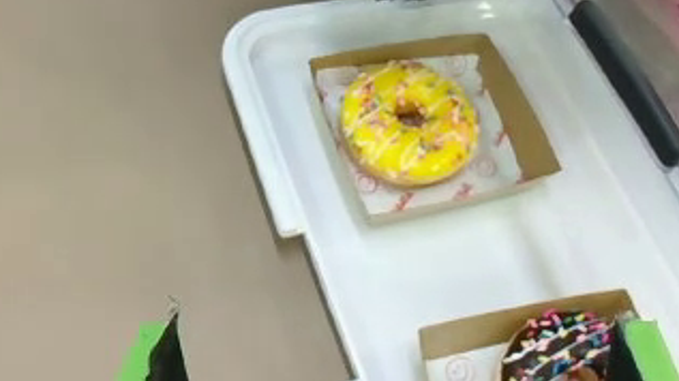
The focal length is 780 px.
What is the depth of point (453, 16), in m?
0.60
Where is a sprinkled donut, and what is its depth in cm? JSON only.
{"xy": [553, 373], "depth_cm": 41.5}
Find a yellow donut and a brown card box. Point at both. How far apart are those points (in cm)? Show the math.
Yellow donut: pixel (410, 123), depth ≈ 51.5 cm
Brown card box: pixel (538, 161), depth ≈ 52.1 cm
Gap in the image plane ≈ 9.2 cm
Depth gap = 52.1 - 51.5 = 0.6 cm
Straight-line distance = sqrt(gap in the image plane^2 + depth gap^2) = sqrt(9.2^2 + 0.6^2) = 9.2 cm
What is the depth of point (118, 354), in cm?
42.2
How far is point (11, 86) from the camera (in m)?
0.52
